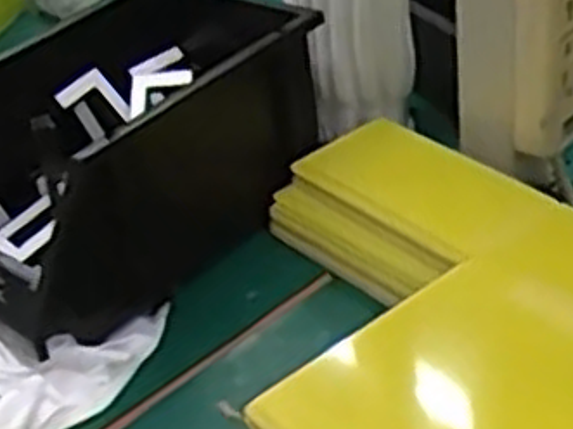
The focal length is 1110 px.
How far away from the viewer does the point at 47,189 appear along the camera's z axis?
0.69 meters

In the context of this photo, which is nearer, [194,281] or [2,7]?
[194,281]

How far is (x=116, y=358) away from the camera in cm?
60.2

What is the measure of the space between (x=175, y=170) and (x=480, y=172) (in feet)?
0.56

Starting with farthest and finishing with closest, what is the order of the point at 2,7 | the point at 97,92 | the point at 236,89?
the point at 2,7
the point at 97,92
the point at 236,89

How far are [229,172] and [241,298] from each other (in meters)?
0.07

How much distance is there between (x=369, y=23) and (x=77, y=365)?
0.27 metres

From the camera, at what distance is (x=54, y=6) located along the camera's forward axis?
98.7 centimetres

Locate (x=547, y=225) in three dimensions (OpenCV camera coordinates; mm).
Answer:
(137, 6, 594)

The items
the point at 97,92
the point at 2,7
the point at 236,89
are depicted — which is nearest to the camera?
the point at 236,89

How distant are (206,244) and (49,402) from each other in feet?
0.48

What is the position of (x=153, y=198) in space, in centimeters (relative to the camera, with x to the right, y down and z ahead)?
(-7.5, -0.9, 62.5)

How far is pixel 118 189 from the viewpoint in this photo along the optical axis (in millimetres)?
600

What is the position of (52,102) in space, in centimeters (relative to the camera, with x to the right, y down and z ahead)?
(-14.5, -6.9, 68.6)

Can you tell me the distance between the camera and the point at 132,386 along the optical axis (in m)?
0.59

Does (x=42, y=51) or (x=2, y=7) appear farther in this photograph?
(x=2, y=7)

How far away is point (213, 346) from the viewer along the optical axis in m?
0.62

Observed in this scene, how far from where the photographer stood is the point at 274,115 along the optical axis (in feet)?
2.17

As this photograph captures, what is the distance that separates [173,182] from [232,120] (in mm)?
50

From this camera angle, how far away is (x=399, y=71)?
0.72m

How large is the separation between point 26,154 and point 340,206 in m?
0.19

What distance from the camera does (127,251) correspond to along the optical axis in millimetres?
625

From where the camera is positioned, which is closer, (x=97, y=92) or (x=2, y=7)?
(x=97, y=92)
